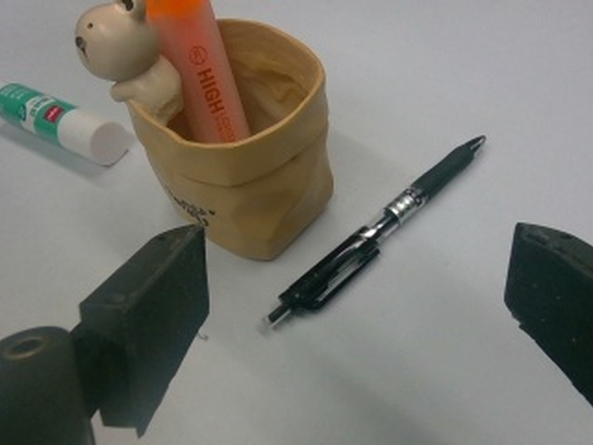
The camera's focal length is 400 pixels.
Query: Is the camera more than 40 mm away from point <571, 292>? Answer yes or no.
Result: yes
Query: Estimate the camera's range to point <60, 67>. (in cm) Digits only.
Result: 30.0
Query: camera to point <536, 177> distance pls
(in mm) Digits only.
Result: 200
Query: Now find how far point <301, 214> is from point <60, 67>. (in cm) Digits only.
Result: 24.0
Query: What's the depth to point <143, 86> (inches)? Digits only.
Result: 5.5
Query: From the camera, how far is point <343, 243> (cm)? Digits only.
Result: 18.0
